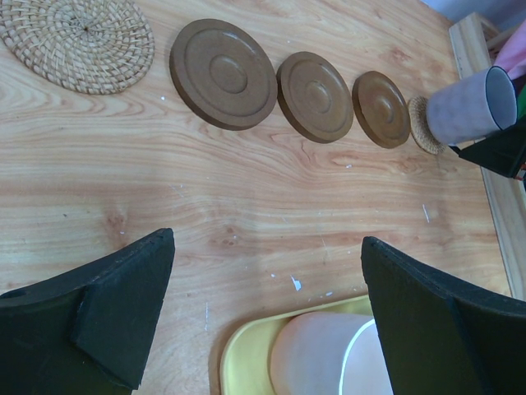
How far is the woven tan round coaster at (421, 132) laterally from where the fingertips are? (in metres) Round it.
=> Right 0.23 meters.
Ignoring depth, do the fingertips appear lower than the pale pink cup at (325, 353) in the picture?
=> No.
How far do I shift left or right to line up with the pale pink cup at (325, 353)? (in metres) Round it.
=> Right 0.04 meters.
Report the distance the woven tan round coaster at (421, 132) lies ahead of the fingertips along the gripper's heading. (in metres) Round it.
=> 0.32 meters.
